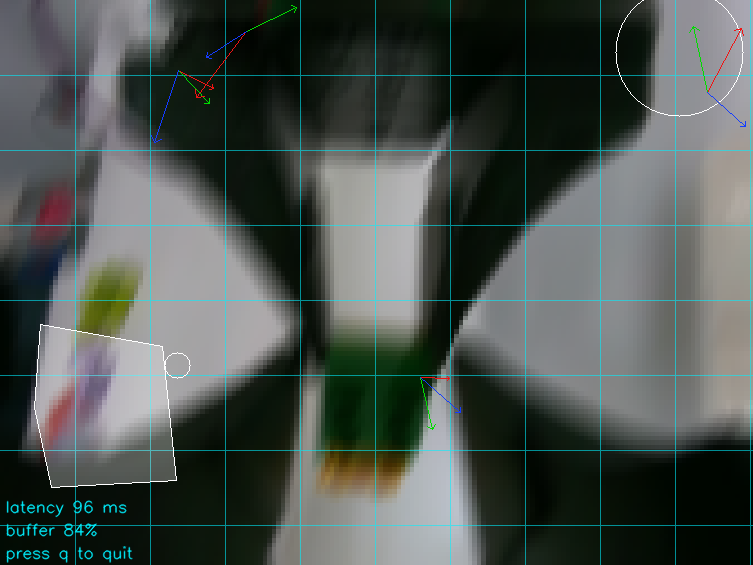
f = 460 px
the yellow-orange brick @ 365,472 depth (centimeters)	16.3
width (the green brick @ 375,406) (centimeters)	3.1
